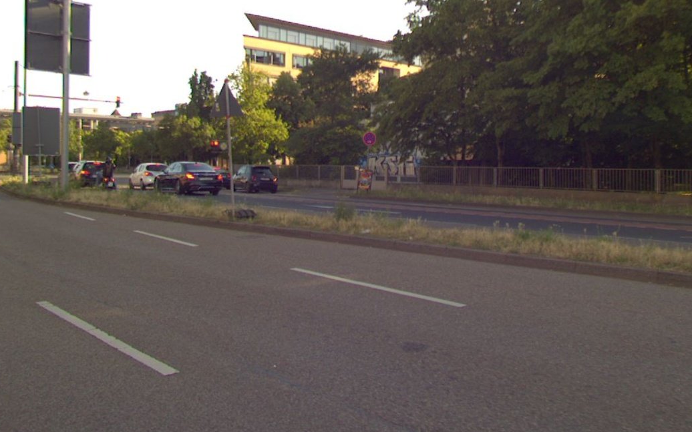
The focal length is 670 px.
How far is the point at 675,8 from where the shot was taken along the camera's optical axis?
66.4 ft

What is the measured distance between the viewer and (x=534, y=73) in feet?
79.1

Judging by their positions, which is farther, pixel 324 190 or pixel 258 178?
pixel 324 190

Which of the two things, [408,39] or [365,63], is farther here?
[365,63]

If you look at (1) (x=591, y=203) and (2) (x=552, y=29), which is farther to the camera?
(2) (x=552, y=29)

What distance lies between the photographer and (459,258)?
955 centimetres

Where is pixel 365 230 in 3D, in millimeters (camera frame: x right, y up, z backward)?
(331, -241, -11752)

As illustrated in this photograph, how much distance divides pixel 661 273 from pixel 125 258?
734 centimetres

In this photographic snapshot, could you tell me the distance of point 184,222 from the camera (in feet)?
49.4

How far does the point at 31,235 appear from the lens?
43.0 feet

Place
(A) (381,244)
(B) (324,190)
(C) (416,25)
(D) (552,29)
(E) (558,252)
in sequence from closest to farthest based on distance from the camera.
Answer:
(E) (558,252) → (A) (381,244) → (D) (552,29) → (C) (416,25) → (B) (324,190)

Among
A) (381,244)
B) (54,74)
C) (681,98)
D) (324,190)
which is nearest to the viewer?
(381,244)

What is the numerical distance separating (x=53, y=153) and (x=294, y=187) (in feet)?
55.7

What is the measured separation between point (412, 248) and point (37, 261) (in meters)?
5.53

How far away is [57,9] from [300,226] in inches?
680

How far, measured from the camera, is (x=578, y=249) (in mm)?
8975

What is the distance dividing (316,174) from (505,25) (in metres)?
16.1

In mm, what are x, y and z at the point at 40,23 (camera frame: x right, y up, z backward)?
(-11366, 6932, -24202)

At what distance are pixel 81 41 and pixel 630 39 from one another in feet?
65.0

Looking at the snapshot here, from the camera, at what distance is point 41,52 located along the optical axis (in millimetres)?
24377

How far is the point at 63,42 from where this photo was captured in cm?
2429

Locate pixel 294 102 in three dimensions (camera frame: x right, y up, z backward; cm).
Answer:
(-477, 1038, -6185)

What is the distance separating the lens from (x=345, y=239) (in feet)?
37.1
